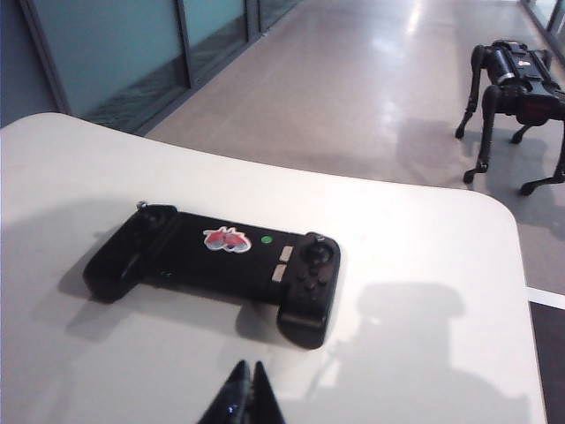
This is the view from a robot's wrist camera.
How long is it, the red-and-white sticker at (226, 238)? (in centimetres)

around 4.4 centimetres

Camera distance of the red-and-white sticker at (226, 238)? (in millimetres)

around 391 millimetres

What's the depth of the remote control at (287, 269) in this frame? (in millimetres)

around 350 millimetres

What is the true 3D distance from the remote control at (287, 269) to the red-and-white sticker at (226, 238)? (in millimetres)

around 76 millimetres

